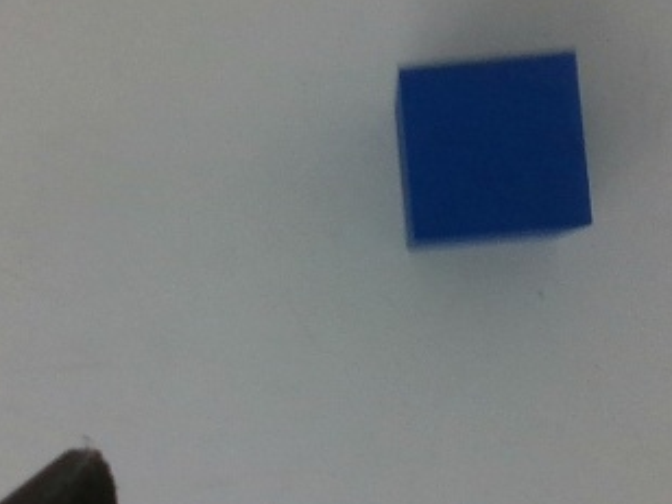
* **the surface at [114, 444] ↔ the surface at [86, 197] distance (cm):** 8
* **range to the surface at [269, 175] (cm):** 32
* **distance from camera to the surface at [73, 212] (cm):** 32
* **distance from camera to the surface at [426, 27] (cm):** 32
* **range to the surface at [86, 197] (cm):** 32
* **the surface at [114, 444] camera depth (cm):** 31
